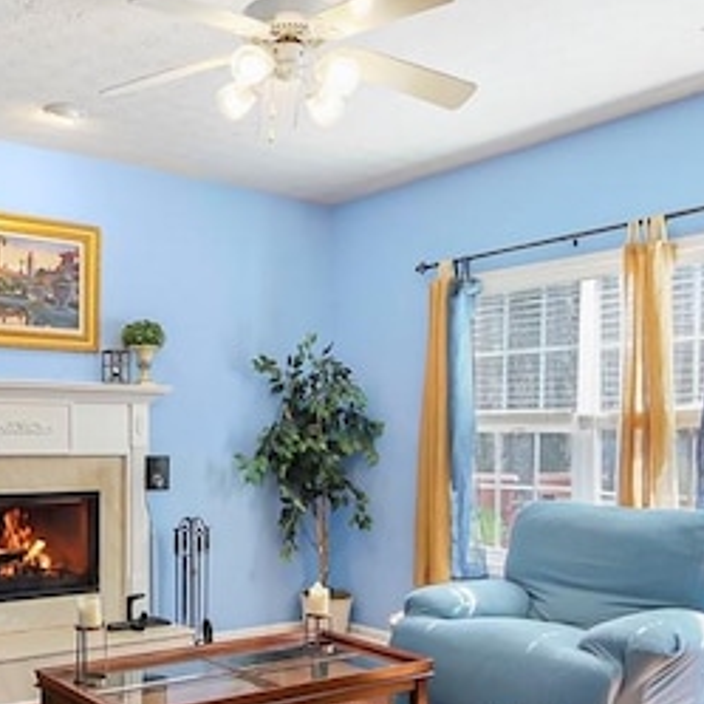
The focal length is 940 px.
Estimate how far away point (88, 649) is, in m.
3.086
